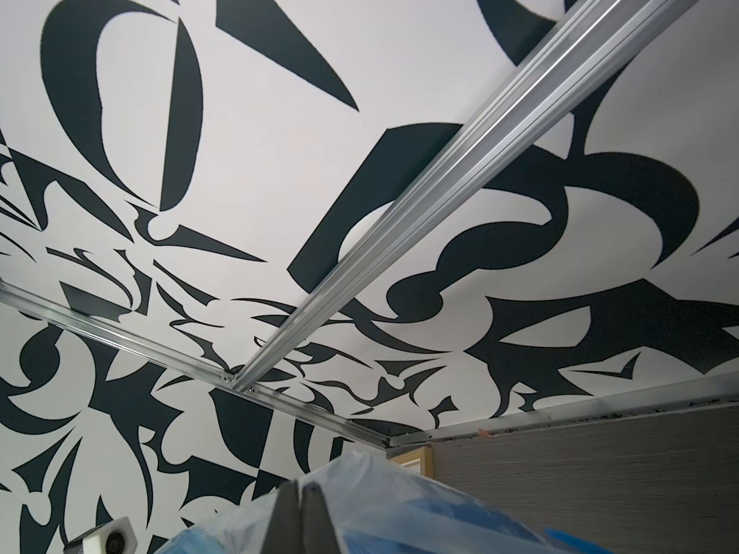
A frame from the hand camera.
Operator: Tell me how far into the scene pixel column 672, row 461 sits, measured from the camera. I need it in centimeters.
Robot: It's roughly 48.4 centimeters from the lens.
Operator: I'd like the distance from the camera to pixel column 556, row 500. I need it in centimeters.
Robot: 56.8 centimeters or so.
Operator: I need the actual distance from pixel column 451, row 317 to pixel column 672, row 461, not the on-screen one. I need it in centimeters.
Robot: They're about 27.6 centimeters apart.
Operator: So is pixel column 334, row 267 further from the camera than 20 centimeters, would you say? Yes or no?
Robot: yes
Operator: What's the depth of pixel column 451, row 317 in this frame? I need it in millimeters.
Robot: Depth: 511 millimeters.
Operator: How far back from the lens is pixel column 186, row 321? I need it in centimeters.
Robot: Somewhere near 62.6 centimeters.
